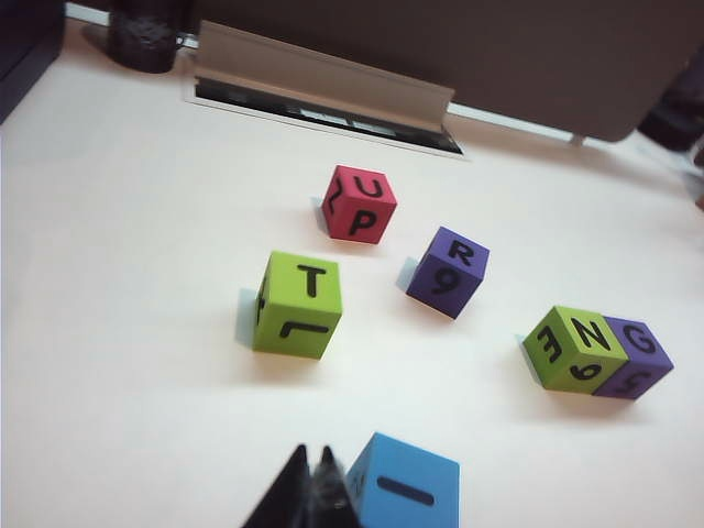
Which of the purple block at (448, 275) or the blue block at (404, 486) could the wrist camera touch with a longer straight move?
Options: the purple block | the blue block
Answer: the purple block
Slicing the image top to bottom at a point between the purple block at (448, 275) and the lime green block at (299, 299), would the purple block at (448, 275) be in the right or left half?
Options: right | left
Answer: right
